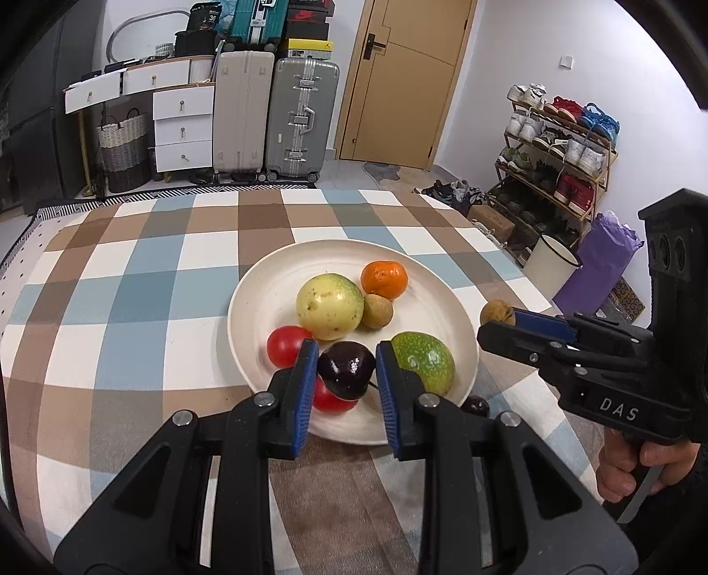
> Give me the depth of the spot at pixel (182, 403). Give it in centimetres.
14.5 cm
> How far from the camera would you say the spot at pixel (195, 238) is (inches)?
10.9 in
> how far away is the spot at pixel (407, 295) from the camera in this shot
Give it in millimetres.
262 mm
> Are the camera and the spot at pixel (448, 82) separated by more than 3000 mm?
no
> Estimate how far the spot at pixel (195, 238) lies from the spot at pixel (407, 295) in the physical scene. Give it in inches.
9.5 in
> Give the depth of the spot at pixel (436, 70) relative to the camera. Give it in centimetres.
164.7 cm
